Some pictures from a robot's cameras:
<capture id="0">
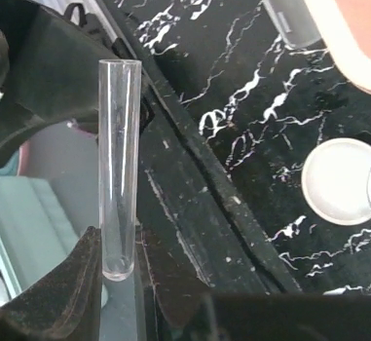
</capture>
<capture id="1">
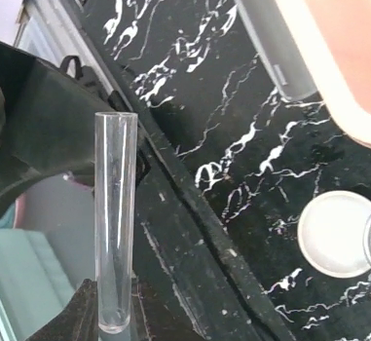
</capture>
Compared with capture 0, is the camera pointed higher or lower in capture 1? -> higher
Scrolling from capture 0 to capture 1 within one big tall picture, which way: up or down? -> up
